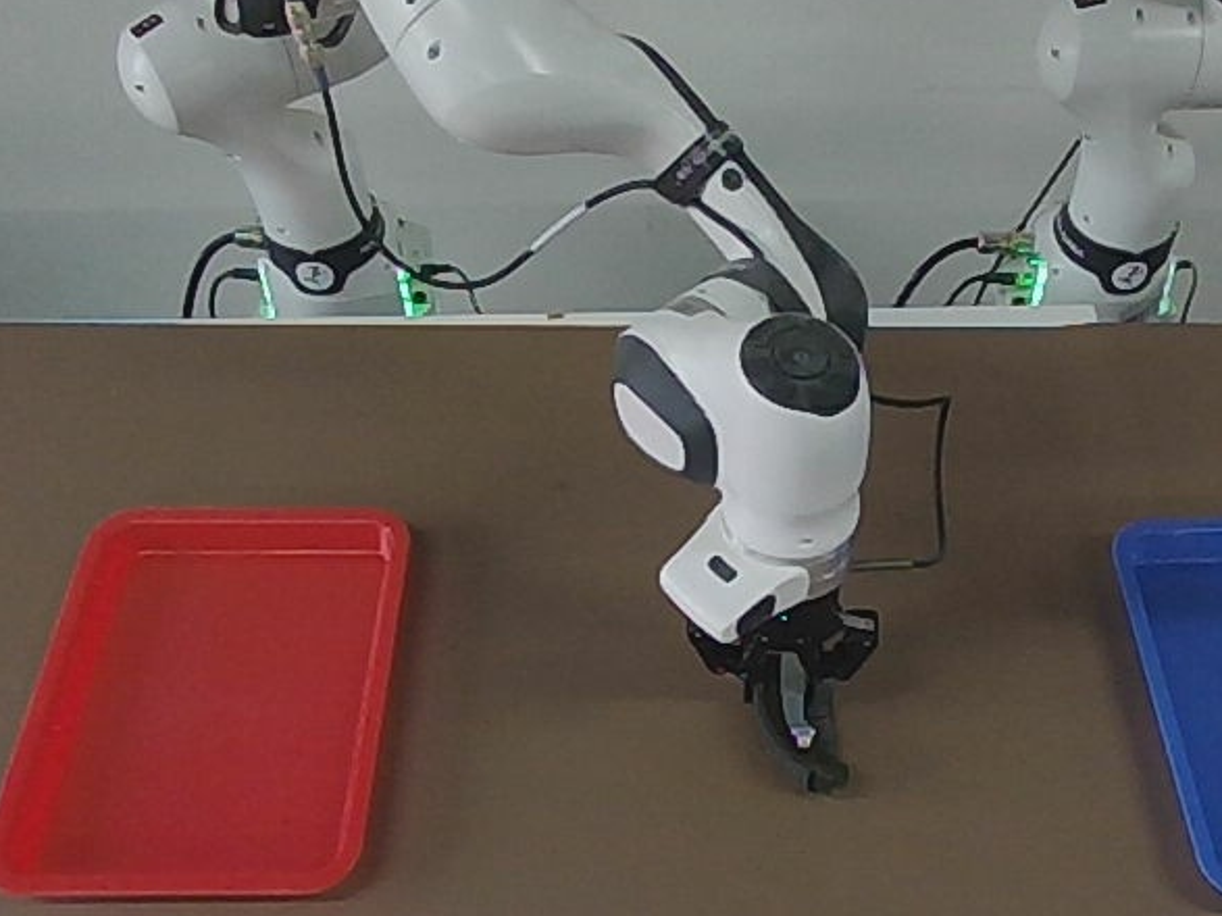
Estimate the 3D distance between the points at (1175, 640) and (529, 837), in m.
0.536
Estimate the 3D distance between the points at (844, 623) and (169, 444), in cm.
64.7
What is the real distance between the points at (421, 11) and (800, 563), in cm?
39.3
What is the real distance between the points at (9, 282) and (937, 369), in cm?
150.5
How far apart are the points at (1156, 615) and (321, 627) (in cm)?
67.8
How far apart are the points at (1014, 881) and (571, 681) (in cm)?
37.0
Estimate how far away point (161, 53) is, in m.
1.054
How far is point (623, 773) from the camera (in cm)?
96.7
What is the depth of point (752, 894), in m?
0.914
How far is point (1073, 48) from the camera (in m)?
1.122
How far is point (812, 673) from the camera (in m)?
0.945
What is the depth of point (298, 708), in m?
0.991
